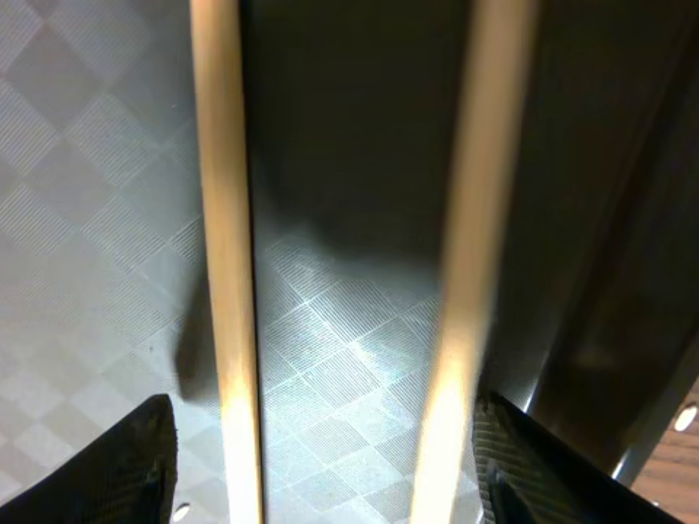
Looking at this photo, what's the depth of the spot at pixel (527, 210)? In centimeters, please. About 8.2 cm
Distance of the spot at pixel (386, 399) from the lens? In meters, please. About 0.102 m
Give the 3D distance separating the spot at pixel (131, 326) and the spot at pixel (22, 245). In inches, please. About 1.1 in
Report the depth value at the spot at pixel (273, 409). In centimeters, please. About 10.6 cm
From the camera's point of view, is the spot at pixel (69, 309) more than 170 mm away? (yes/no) No
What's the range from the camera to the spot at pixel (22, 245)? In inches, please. About 3.6 in
